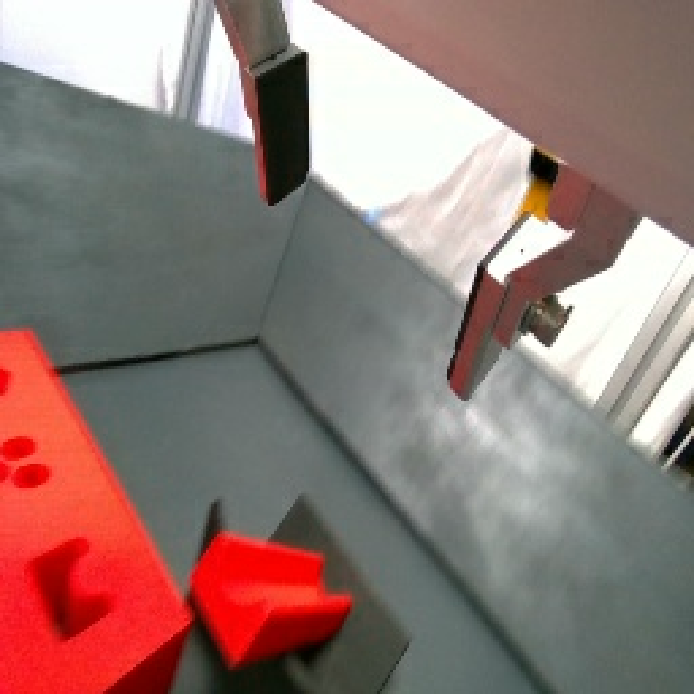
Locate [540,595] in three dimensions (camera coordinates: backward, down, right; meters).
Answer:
(-0.394, 0.172, 0.189)

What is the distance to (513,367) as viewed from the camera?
0.483 m

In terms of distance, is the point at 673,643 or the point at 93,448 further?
the point at 673,643

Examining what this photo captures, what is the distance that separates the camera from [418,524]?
1.426 feet

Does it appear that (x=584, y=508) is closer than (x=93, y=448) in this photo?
No

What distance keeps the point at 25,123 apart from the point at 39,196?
5.0cm

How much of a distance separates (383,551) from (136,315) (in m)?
0.306

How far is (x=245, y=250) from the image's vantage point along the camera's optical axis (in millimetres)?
552

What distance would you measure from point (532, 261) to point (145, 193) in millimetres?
449

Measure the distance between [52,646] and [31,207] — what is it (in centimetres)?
29.9

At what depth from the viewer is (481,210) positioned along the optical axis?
1.930 feet

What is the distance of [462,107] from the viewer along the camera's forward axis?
1.918 feet

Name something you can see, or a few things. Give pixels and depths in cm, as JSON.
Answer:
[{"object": "board", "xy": [69, 543], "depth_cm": 23.5}]

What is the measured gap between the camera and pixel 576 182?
93mm

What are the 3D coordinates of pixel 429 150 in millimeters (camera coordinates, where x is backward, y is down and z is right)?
(-615, -217, 132)

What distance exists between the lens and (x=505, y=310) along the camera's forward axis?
11.0cm

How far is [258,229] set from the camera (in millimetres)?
573

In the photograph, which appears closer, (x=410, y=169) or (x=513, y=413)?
(x=513, y=413)
